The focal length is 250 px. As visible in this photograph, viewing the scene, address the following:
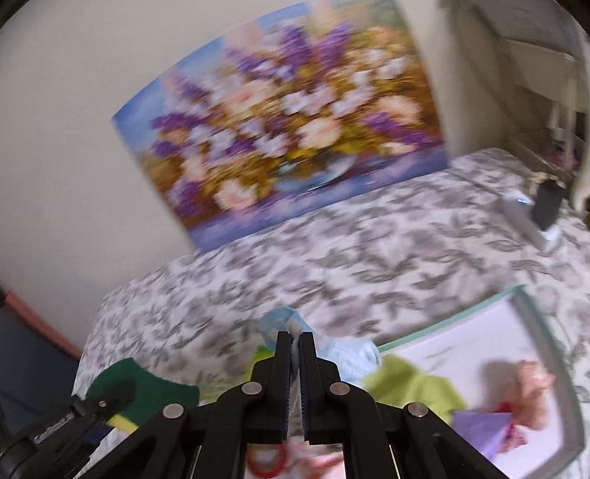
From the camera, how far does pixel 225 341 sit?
0.370 m

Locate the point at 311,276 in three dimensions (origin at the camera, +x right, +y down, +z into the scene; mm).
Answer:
(25, 58, 389)

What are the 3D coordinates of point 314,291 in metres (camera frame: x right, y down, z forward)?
(0.030, 0.078, 0.371)

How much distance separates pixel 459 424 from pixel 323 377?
0.206m

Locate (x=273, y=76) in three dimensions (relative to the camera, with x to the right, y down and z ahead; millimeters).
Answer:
(-35, -287, 375)

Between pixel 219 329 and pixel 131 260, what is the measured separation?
1.529 ft

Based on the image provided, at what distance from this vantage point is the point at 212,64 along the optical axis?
35.5 centimetres

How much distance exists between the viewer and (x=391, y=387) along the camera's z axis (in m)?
0.219

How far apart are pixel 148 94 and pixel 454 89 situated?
631 millimetres

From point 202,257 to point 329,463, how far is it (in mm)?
509

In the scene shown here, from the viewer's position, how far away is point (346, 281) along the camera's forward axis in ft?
1.190

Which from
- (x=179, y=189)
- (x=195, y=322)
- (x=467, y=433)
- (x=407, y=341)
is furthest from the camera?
(x=179, y=189)

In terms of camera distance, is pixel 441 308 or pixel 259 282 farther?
pixel 259 282

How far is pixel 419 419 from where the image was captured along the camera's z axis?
0.179 ft

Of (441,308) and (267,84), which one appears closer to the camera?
(441,308)

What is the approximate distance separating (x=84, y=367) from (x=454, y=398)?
0.856 metres

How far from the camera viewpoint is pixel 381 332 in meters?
0.285

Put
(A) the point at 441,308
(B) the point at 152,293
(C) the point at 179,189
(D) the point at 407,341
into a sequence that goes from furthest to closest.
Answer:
(B) the point at 152,293 → (C) the point at 179,189 → (A) the point at 441,308 → (D) the point at 407,341

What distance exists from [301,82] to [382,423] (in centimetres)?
46.3

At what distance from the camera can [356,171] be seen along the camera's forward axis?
0.471 meters

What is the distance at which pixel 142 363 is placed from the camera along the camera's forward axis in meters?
0.403

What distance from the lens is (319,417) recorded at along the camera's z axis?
0.064 m

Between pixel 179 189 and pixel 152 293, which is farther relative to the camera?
pixel 152 293
